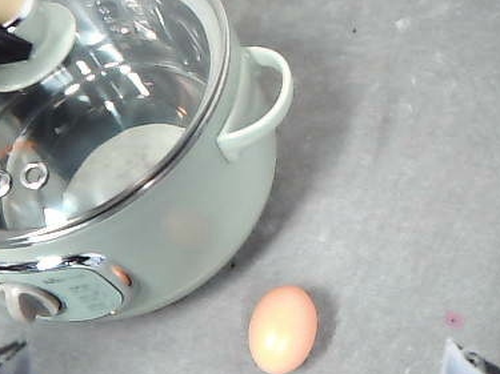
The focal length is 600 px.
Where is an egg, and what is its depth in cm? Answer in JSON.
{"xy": [283, 326], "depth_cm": 37.3}
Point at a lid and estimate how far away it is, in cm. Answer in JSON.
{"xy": [51, 137], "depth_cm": 47.1}
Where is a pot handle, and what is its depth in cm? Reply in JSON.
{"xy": [232, 143], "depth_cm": 34.8}
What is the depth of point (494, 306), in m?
0.381
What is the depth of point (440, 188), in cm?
42.9
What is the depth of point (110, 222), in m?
0.328
